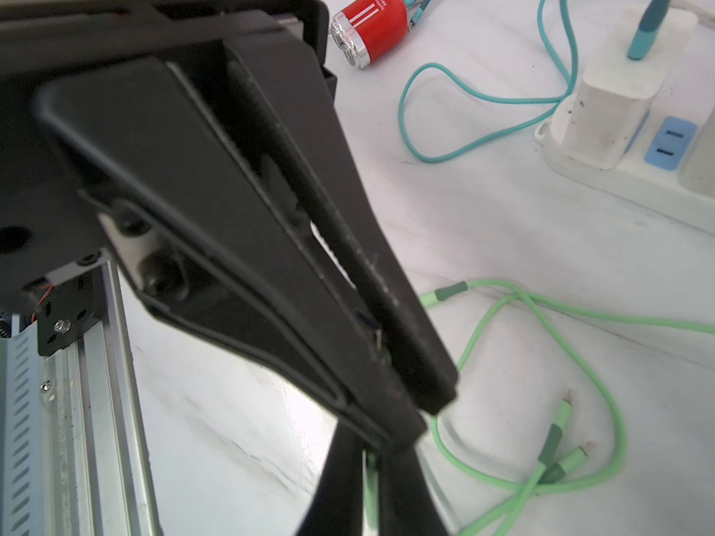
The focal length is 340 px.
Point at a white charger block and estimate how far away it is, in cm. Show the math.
Position in the image: (620, 86)
Edges: (592, 61), (654, 98)
Size in the image = √((654 − 592)² + (98 − 61)²) = 72 px
Real size ≈ 3.2 cm
Depth = focal length × real size ÷ size in the image = 340 × 3.2 ÷ 72 = 15.1 cm
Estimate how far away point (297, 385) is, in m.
0.071
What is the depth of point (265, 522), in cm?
20.9
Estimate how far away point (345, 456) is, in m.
0.071
